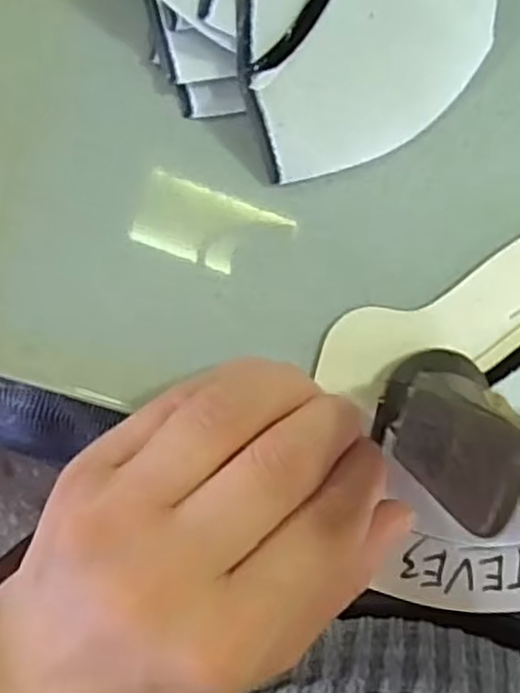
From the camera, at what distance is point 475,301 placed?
213 millimetres

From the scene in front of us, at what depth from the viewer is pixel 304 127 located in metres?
0.203

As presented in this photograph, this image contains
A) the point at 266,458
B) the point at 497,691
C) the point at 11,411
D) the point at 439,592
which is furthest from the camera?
the point at 497,691

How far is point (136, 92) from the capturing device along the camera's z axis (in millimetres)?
212

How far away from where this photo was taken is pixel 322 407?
0.190m

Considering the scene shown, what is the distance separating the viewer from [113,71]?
0.692 feet

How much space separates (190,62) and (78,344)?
0.088m

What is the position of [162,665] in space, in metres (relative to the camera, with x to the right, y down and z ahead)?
(-0.022, 0.073, 0.170)

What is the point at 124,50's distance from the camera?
211mm

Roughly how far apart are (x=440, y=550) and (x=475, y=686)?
14.3 cm

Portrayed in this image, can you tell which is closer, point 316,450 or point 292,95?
point 316,450

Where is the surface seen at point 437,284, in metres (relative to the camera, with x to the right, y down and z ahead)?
(0.054, -0.019, 0.214)

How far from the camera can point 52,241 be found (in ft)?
0.707

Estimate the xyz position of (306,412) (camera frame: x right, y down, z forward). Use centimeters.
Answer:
(1.2, 1.7, 18.6)

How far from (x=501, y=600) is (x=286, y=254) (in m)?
0.127

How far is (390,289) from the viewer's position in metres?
0.215

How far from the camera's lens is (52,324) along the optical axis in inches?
8.53

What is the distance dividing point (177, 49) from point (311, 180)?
5.3 centimetres

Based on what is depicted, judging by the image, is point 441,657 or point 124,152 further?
point 441,657

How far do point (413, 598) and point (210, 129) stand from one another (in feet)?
0.513

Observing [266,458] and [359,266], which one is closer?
[266,458]

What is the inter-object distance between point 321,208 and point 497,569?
0.409ft

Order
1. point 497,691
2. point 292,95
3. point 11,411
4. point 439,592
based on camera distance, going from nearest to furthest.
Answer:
1. point 292,95
2. point 439,592
3. point 11,411
4. point 497,691
